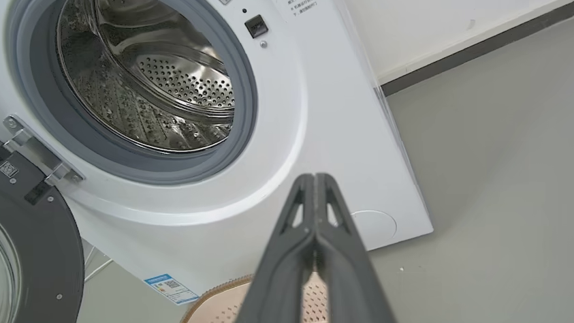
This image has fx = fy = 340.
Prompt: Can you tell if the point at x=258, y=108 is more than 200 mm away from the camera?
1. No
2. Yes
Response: 2.

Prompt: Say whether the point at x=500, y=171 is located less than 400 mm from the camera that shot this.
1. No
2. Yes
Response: 1.

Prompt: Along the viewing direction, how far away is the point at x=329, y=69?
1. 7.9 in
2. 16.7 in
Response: 2.

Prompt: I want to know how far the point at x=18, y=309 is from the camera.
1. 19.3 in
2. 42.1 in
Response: 1.

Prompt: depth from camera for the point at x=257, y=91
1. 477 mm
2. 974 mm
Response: 1.

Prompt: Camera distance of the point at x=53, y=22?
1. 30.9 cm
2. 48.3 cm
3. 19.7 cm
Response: 2.

